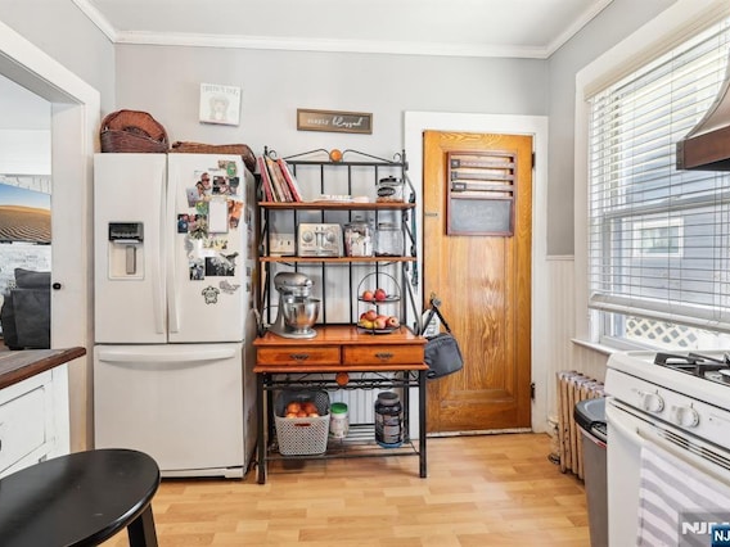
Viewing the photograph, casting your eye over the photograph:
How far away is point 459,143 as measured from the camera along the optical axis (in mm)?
2648

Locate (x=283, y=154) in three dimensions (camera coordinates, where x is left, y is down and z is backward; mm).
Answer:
(526, -760, -2534)

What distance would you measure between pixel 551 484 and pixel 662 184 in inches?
61.8

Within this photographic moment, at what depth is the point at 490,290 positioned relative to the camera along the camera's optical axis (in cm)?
270

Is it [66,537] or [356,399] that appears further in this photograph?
[356,399]

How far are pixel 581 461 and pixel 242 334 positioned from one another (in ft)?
6.20

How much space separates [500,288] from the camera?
2716mm

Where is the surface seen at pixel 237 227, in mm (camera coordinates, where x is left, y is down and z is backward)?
(678, -241, -2082)

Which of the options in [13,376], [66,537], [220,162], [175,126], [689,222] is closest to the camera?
[66,537]

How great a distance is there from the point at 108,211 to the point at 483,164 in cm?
224

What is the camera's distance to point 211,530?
1.72 m

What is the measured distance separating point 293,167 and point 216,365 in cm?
129

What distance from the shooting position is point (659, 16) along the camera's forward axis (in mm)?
1825

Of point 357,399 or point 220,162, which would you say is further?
point 357,399

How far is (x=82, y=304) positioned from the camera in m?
2.10

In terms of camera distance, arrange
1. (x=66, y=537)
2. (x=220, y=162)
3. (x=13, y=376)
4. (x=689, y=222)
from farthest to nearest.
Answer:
1. (x=220, y=162)
2. (x=689, y=222)
3. (x=13, y=376)
4. (x=66, y=537)

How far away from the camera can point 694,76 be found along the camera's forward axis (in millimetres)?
1690

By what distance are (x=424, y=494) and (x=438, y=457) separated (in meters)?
0.41

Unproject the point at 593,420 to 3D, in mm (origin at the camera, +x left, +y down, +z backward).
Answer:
(-765, 496, -1381)

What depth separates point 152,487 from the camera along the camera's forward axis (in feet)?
2.87

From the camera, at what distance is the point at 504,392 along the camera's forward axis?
8.97ft

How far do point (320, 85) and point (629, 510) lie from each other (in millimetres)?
2542
